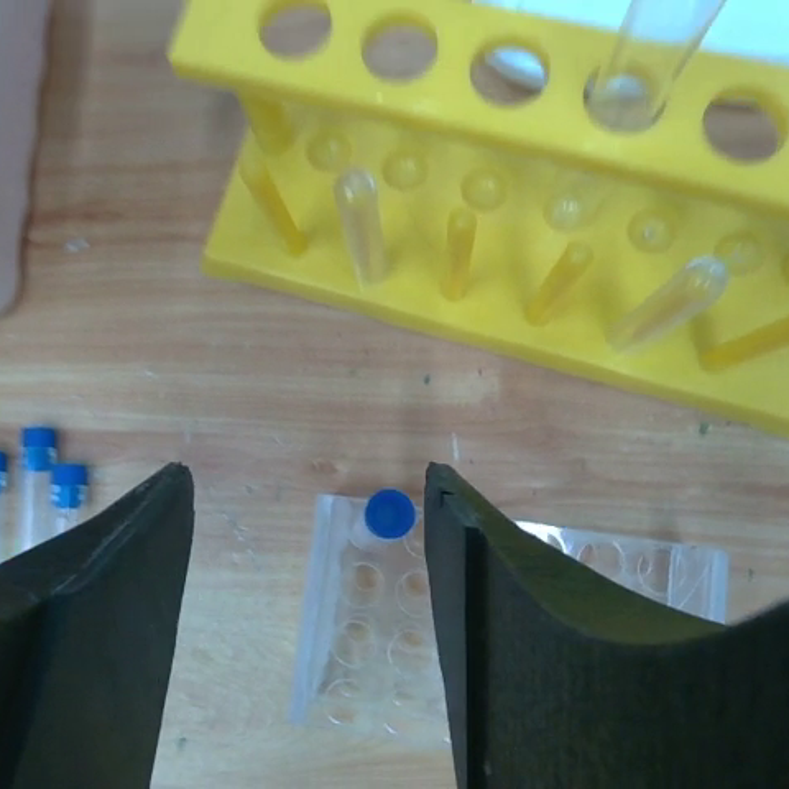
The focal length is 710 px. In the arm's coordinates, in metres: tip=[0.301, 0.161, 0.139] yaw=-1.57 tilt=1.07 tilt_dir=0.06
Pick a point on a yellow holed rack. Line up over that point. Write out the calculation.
Yellow holed rack: at (567, 165)
Going straight down, the gripper lands at: (361, 505)
Gap right in the image ≈ 0.066 m
Gap up in the image ≈ 0.091 m
Image right, in the arm's axes = (cos(yaw), sin(yaw)) = (cos(-1.57), sin(-1.57)) = (0.001, -1.000)
Image up, in the arm's axes = (-sin(yaw), cos(yaw)) = (1.000, 0.001)
Move = gap right · image right + gap up · image up = 0.066 · (0.001, -1.000) + 0.091 · (1.000, 0.001) = (0.091, -0.066) m
New position = tip + move = (0.301, 0.161) + (0.091, -0.066) = (0.392, 0.095) m
Length of the move = √(0.091² + (-0.066)²) = 0.112 m
Lined up before moving (within 0.02 m)? 0.112 ≥ 0.02, so no
